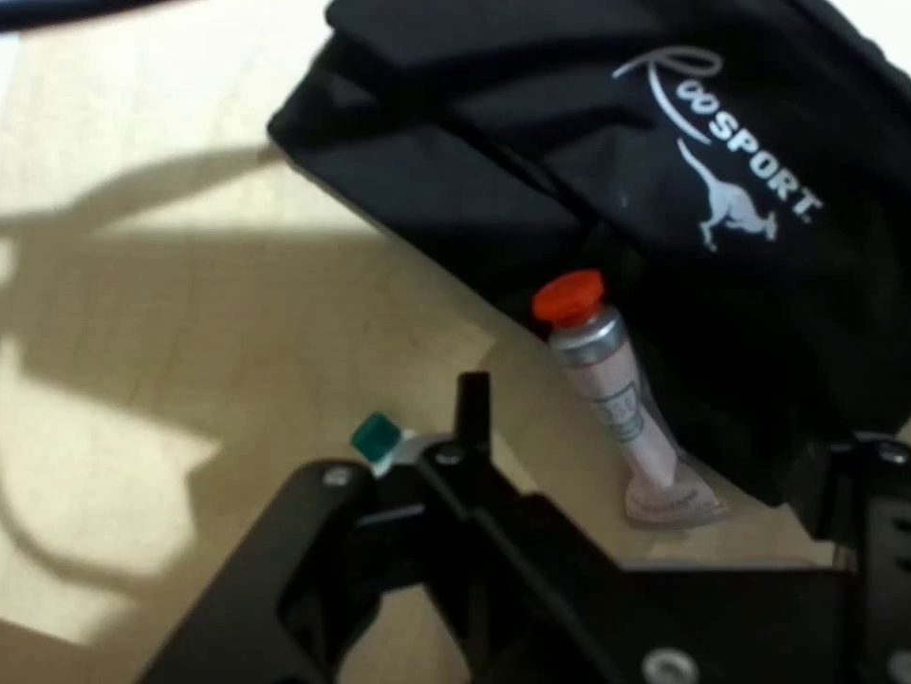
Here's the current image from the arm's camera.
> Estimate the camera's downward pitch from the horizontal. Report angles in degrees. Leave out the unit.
79
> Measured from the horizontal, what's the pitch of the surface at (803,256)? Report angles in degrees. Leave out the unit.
6
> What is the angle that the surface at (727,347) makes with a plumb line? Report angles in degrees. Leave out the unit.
69
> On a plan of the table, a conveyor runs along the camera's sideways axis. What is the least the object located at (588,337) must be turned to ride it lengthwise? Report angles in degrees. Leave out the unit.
59
